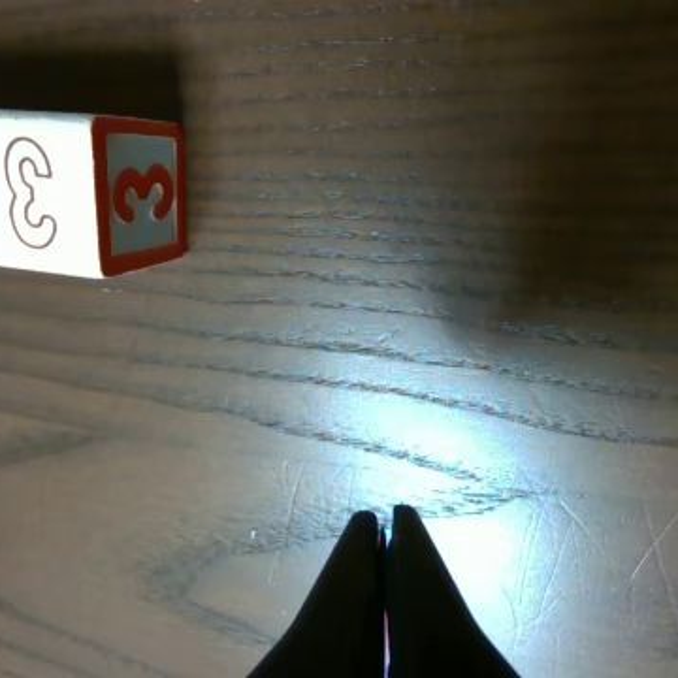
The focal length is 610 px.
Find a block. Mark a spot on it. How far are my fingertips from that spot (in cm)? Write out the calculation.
Where the fingertips would meet: pixel (371, 560), depth ≈ 9.5 cm
Block: pixel (70, 177), depth ≈ 10.7 cm
Ahead = object depth − fingertip depth = 10.7 − 9.5 = 1.2 cm
Right of the fingertips ≈ -5.3 cm
Down from the fingertips ≈ -6.3 cm
Total distance = √(ahead² + right² + down²) = √(1.2² + (-5.3)² + (-6.3)²) = 8.3 cm
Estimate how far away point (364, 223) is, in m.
0.13
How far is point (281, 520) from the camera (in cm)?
15.1
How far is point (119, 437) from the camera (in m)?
0.16
